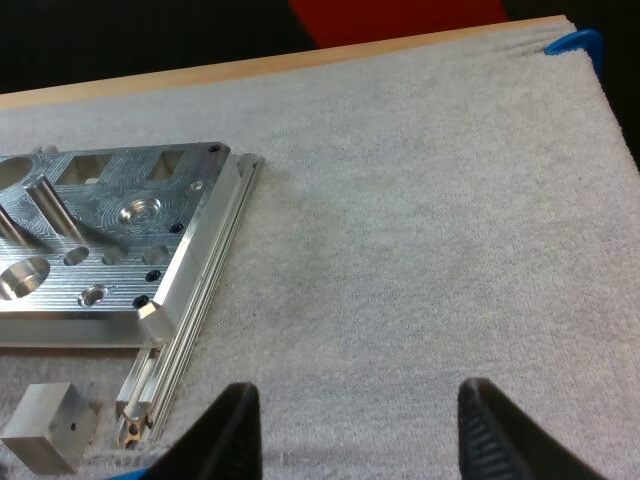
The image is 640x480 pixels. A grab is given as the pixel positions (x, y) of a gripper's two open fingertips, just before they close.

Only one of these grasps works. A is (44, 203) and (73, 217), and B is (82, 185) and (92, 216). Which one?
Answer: A

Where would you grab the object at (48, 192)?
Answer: [[12, 231], [96, 197]]

